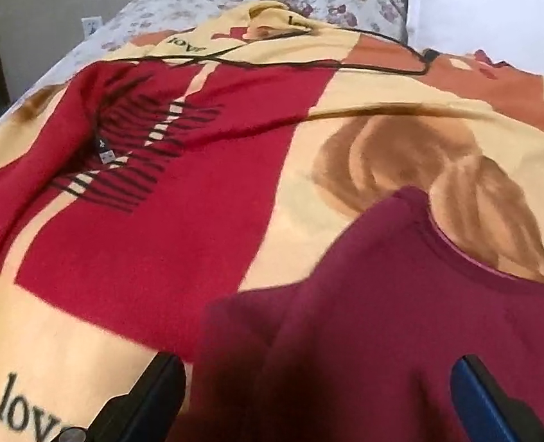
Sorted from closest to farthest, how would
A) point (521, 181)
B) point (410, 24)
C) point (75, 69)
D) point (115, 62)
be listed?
1. point (521, 181)
2. point (115, 62)
3. point (75, 69)
4. point (410, 24)

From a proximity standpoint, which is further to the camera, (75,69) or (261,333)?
(75,69)

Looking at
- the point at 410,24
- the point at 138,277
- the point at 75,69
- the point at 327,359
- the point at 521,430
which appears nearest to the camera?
the point at 521,430

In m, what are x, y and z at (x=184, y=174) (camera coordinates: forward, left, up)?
(0.256, 0.058, 0.031)

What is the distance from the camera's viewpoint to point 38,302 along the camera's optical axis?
17.6 cm

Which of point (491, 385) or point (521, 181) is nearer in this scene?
point (491, 385)

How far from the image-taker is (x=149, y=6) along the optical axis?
25.37 inches

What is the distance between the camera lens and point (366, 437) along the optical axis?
0.382ft

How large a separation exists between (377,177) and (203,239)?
114 millimetres

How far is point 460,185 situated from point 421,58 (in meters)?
0.207

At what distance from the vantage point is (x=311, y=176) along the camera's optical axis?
0.243 meters

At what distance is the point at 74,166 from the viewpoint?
259mm

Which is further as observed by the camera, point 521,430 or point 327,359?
point 327,359

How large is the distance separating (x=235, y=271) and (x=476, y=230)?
157mm

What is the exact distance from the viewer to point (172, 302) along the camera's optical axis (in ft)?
0.596

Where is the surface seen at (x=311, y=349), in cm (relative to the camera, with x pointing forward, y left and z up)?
(13.5, -1.3, -4.6)

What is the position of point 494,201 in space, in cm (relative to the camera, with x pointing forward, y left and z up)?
(25.3, -15.9, 1.7)

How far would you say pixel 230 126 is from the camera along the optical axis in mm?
279

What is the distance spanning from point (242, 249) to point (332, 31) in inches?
13.21

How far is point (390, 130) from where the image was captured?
26.3 centimetres

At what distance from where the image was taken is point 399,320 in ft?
0.470

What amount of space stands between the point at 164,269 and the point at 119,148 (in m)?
0.140

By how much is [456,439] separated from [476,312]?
58 millimetres
